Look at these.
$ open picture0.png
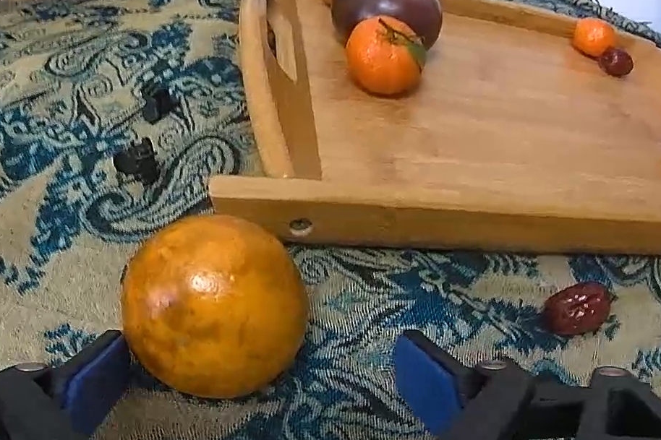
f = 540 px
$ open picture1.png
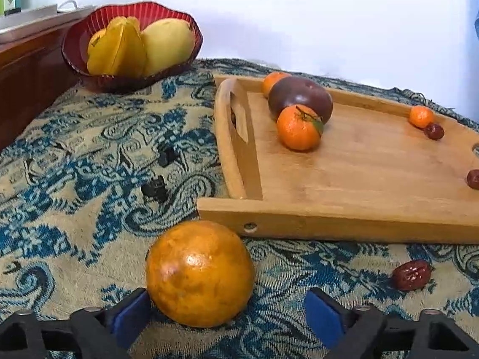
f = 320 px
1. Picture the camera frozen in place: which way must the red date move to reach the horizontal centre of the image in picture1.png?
Left
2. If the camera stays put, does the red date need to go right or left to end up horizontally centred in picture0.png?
Left
